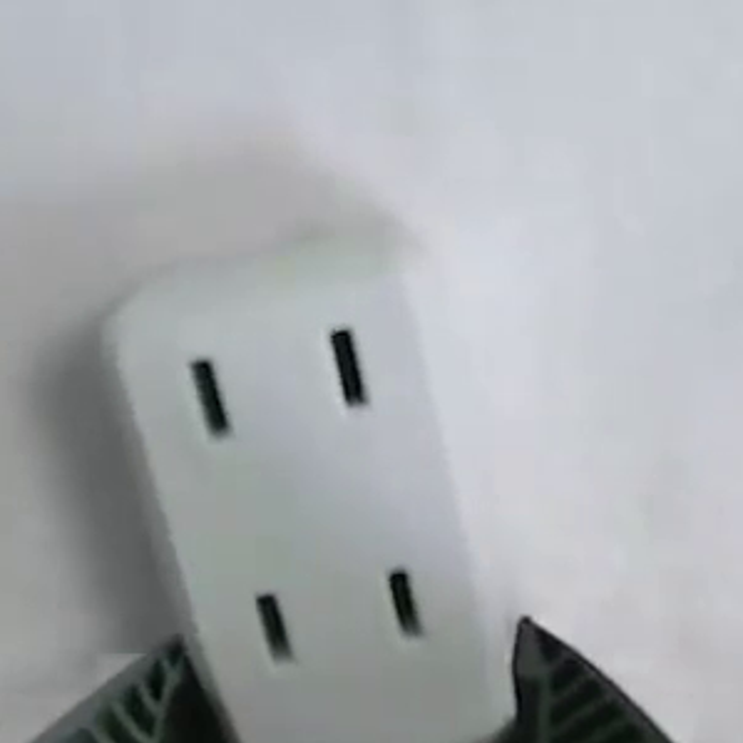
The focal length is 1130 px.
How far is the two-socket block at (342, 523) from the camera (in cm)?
10.2
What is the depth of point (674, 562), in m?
0.112
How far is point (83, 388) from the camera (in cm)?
10.4
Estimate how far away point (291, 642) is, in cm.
10.4
